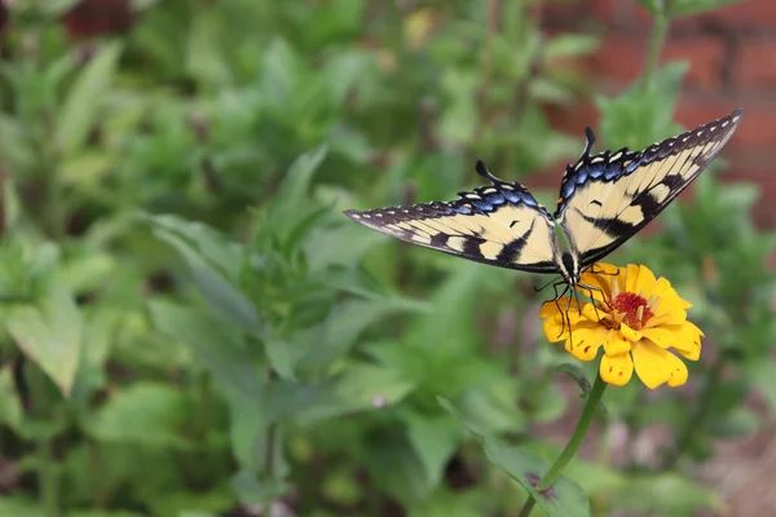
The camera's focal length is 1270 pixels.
[request] Guess the length of the butterfly. Measure in centimetres.
[reply] 9.9 cm
[request] Estimate the zinnia flower near (627,326)'s real width, not how big it looks in the image. Measure in centimetres.
[reply] 3.7 cm
[request] Depth to the zinnia flower near (627,326), please. Measure in centimetres.
[reply] 29.4 cm
